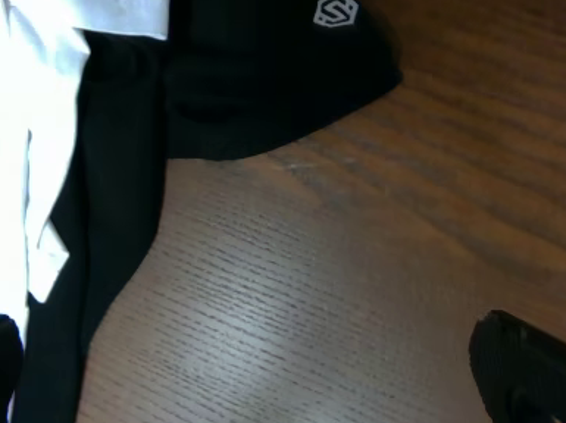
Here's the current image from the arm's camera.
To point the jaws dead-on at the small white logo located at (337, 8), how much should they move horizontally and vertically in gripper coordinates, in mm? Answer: right by 39 mm and up by 44 mm
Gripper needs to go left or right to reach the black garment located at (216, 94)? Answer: left
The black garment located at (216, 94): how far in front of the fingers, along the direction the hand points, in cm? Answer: 13.2 cm
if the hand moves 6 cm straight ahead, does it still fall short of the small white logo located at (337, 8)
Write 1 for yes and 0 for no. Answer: 1
